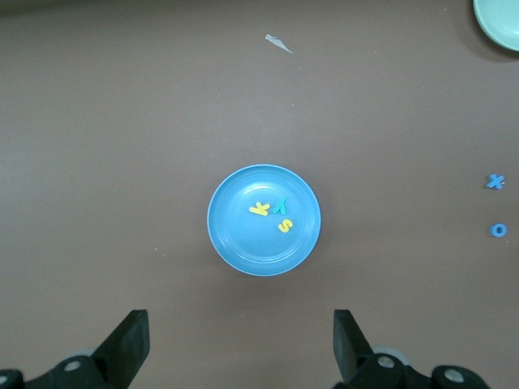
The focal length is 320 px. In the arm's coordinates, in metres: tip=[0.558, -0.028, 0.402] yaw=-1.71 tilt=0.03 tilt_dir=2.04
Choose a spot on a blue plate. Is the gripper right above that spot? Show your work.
Blue plate: pixel (263, 214)
Spot straight below the gripper: (262, 208)
Error right in the picture ≈ 0.002 m
Error up in the picture ≈ -0.010 m
Picture right, in the arm's axes = (cos(yaw), sin(yaw)) = (cos(-1.71), sin(-1.71)) = (-0.139, -0.990)
Picture up, in the arm's axes = (-sin(yaw), cos(yaw)) = (0.990, -0.139)
Move = error right · picture right + error up · picture up = 0.002 · (-0.139, -0.990) + (-0.010) · (0.990, -0.139) = (-0.010, -0.001) m
Target = tip + move = (0.558, -0.028) + (-0.010, -0.001) = (0.548, -0.029) m
Distance to move = √((-0.010)² + (-0.001)²) = 0.010 m
Lined up (within 0.02 m)? 0.010 < 0.02, so yes
